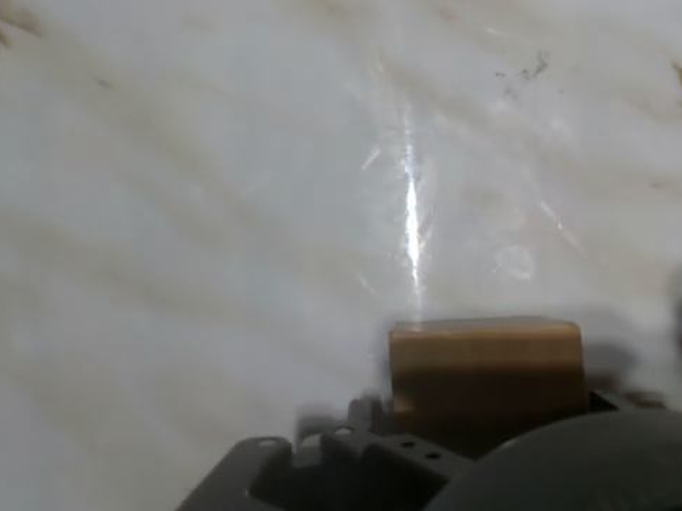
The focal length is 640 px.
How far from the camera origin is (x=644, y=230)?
0.800ft

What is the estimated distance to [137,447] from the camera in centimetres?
26.1

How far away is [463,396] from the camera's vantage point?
0.17m

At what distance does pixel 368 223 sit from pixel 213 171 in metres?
0.07

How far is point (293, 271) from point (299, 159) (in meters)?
0.05

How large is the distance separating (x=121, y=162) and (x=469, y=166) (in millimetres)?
142

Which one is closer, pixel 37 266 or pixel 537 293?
pixel 537 293

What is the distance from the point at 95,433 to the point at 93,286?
5.9 cm

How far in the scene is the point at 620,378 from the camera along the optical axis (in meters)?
0.24

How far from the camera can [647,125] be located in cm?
24.6

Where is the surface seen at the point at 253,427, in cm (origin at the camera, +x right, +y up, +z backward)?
(-3.5, -6.8, -25.6)

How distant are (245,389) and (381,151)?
0.361 feet

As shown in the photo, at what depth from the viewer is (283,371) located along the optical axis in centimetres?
25.7

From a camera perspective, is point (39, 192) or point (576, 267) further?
point (39, 192)

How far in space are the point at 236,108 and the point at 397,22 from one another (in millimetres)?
74

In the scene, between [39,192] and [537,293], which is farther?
[39,192]

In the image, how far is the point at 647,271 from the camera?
0.24 meters

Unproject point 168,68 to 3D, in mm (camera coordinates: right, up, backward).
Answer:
(-71, 77, -270)

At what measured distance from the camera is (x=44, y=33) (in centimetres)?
27.7

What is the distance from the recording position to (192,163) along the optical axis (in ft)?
0.87

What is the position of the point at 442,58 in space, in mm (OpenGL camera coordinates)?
(41, 79, -257)
